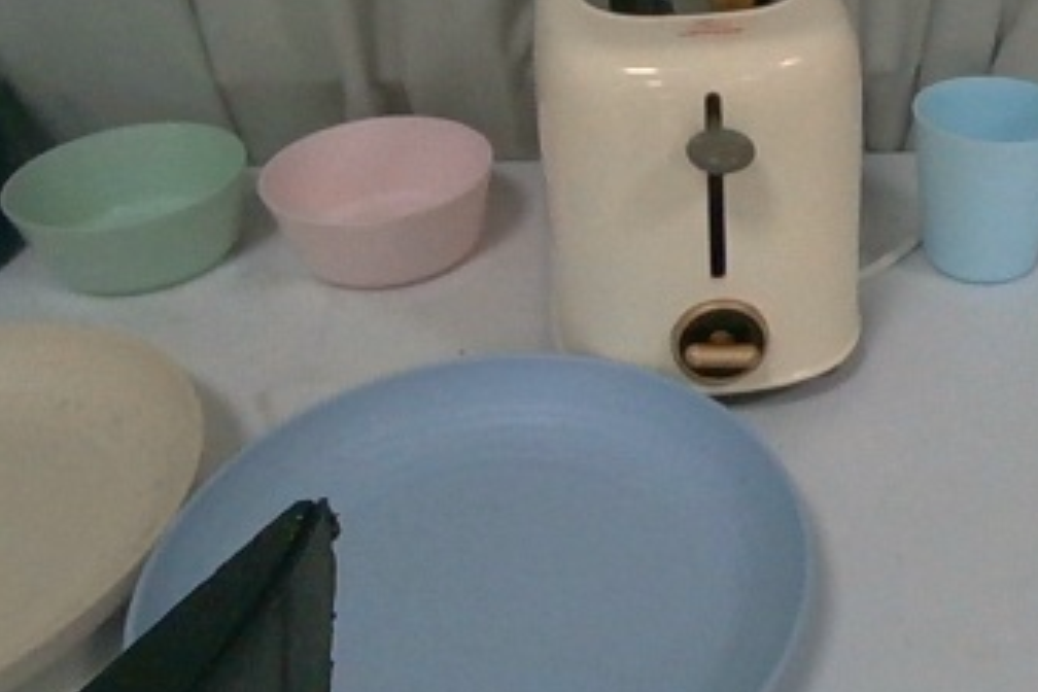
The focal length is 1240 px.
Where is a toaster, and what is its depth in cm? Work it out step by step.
Position in the image: (702, 131)
Opposite edges: (542, 146), (860, 146)
Size in the image = 860 - 542 = 318 px
Physical size: about 12.6 cm
Depth = focal length * physical size / size in the image = 1240 * 12.6 / 318 = 49.1 cm
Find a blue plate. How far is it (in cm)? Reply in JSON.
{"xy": [573, 548], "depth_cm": 45.0}
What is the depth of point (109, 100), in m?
0.681
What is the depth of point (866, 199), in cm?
67.0
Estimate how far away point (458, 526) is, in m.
0.460
